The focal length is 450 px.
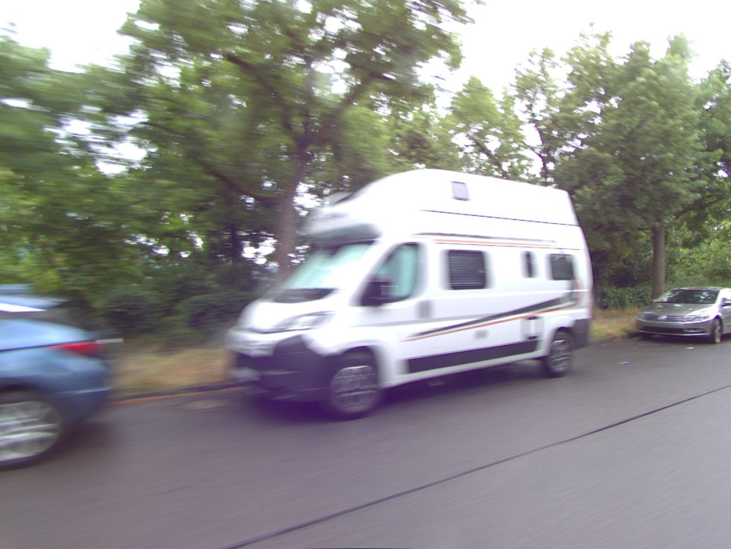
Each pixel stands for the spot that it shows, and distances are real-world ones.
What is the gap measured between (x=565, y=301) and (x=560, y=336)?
1.95 feet

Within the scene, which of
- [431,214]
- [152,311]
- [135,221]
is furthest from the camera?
[135,221]

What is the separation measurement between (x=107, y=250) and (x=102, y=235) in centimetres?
90

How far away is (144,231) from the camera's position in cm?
1362

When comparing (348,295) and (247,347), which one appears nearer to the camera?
(348,295)

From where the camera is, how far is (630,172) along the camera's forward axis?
12.9 m

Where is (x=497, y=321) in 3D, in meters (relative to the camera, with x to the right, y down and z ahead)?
(1.90, 0.66, 6.49)

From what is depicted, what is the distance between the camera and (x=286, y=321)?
5156mm

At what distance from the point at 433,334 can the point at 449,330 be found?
30 cm

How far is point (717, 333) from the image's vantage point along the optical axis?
12.7 metres

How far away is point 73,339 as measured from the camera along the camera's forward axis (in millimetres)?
4019

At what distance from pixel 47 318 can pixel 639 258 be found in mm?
25049

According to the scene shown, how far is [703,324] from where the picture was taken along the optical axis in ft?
36.8

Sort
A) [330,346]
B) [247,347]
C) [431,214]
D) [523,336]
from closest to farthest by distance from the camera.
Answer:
1. [330,346]
2. [247,347]
3. [431,214]
4. [523,336]

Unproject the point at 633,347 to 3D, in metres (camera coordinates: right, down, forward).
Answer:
(6.08, 1.57, 10.23)

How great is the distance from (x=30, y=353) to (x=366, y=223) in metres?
3.48

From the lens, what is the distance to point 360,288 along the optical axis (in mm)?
5129

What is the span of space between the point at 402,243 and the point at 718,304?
11083mm

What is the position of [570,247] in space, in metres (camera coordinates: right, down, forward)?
(3.49, -0.43, 7.67)

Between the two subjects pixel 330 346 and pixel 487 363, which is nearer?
pixel 330 346

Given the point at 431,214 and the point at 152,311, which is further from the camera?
the point at 152,311

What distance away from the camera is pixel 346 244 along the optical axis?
5836 mm

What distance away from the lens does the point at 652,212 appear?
52.1 ft
